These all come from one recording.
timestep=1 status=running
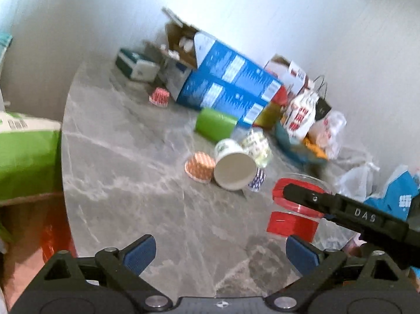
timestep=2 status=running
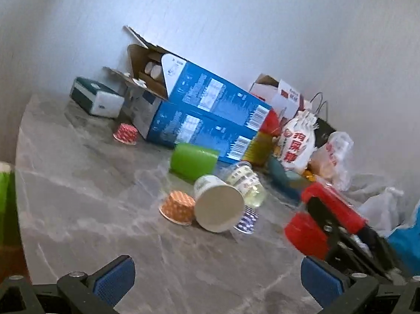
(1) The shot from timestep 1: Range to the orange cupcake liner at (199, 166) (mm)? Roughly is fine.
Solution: 331
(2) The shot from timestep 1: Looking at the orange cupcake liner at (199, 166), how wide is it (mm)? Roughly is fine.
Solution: 45
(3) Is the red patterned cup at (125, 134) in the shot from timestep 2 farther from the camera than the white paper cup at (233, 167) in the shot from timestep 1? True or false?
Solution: true
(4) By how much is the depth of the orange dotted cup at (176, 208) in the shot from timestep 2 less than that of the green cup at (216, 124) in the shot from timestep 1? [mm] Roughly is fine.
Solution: 93
